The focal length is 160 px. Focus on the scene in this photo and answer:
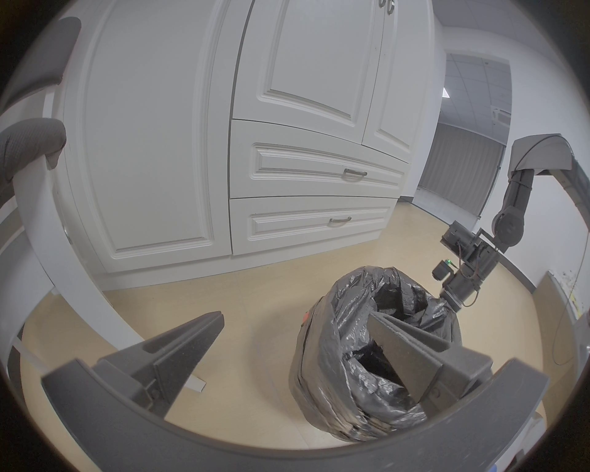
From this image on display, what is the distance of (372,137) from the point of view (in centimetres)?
45.5

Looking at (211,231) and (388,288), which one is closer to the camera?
(388,288)

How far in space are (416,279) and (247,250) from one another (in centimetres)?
74.3

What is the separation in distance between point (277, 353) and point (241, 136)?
0.499 meters

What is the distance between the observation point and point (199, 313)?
1.221 feet

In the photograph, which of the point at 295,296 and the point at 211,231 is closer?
the point at 211,231

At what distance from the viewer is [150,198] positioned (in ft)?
0.893

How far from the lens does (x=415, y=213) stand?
1573mm

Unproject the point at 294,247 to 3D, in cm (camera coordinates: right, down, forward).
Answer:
(0.0, 4.1, 58.4)

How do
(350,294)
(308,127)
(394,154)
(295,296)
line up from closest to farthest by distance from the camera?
(350,294)
(308,127)
(295,296)
(394,154)

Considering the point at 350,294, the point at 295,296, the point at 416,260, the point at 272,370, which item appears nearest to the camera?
the point at 350,294

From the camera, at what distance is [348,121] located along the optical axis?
0.387 metres

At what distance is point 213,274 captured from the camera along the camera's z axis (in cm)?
48.2

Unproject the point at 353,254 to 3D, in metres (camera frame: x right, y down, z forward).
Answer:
(0.271, 0.084, 0.711)

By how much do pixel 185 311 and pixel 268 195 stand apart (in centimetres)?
39.4

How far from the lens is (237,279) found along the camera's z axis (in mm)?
493

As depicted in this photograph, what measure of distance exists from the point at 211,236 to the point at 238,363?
322 mm

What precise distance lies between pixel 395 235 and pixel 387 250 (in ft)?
0.884

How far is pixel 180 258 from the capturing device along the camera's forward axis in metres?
0.384

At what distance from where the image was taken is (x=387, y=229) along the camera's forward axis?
3.353 ft

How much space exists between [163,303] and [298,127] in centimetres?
60.1

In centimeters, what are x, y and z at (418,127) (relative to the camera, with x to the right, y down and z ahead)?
(57.3, -50.2, 52.4)

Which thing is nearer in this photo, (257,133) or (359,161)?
(257,133)
